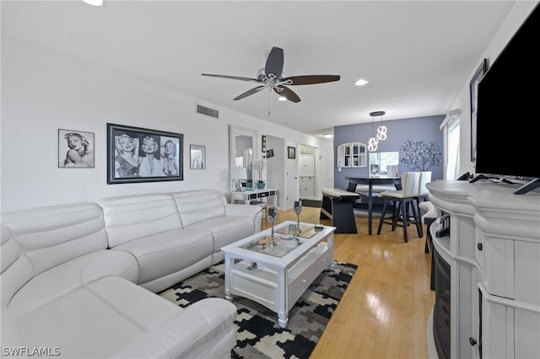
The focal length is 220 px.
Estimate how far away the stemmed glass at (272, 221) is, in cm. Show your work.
Edges: (272, 206), (272, 246)
Actual size ≈ 41.2 cm
Apparent size = 246 − 206 = 40 px
Depth = focal length × actual size / apparent size = 220 × 41.2 / 40 = 226.6 cm
